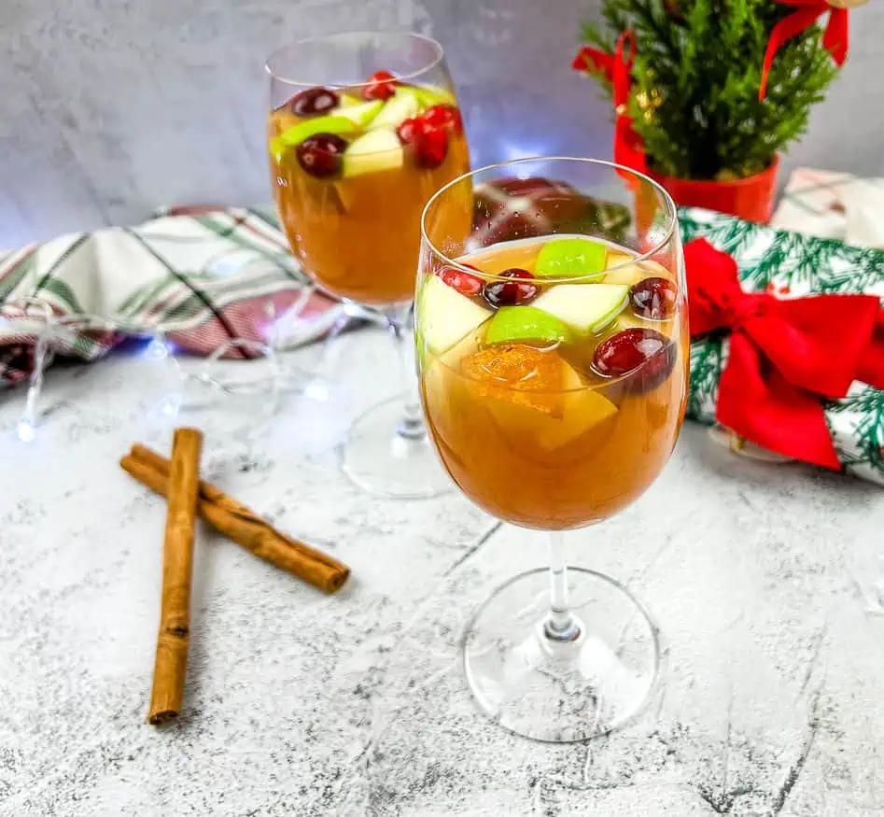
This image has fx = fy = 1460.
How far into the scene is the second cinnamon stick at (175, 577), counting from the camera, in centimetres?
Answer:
roughly 54.5 centimetres
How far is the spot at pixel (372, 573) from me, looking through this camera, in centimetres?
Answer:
roughly 56.0 centimetres
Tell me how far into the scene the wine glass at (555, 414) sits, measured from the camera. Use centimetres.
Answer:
roughly 43.7 centimetres
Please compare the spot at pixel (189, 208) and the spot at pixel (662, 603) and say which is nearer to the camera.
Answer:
the spot at pixel (662, 603)
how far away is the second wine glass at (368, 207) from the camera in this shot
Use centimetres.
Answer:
roughly 54.3 centimetres
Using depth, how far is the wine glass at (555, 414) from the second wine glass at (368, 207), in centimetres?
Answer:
roughly 14.5 centimetres
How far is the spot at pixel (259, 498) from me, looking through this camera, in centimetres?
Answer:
roughly 59.9 centimetres
